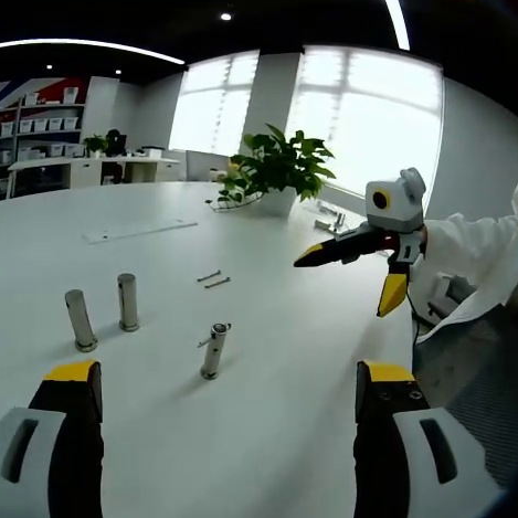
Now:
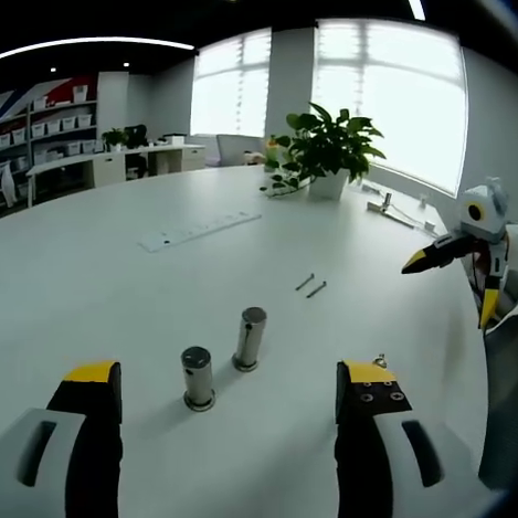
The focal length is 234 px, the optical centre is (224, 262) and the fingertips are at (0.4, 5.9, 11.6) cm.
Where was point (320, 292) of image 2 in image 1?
[222, 285]
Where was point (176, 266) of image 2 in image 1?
[108, 257]
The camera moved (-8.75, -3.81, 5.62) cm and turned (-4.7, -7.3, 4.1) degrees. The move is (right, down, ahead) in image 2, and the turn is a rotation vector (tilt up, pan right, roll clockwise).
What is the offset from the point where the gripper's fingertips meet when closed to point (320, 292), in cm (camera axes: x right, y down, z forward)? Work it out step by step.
Same point in image 1: (222, 285)
Lens distortion: too large to triangulate
Depth ≈ 31.1 cm
Right of the camera ≈ 13.7 cm
Down from the camera ≈ 4.2 cm
From the fingertips = (right, down, depth) − fingertips = (13.7, 4.2, 31.1) − (0.4, 5.9, 11.6) = (13.3, -1.7, 19.5) cm
If I closed now, would that point be between the fingertips? no
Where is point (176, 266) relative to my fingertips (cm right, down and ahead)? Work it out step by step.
Same point in image 1: (108, 257)
Lens distortion: too large to triangulate
Depth ≈ 34.5 cm
Right of the camera = (x − centre x) × depth / focal length = (176 − 224) × 34.5 / 234 = -7.1 cm
Down from the camera = (y − centre y) × depth / focal length = (266 − 262) × 34.5 / 234 = 0.6 cm
From the fingertips = (right, down, depth) − fingertips = (-7.1, 0.6, 34.5) − (0.4, 5.9, 11.6) = (-7.5, -5.3, 22.9) cm
If I closed now, would that point be between the fingertips? no
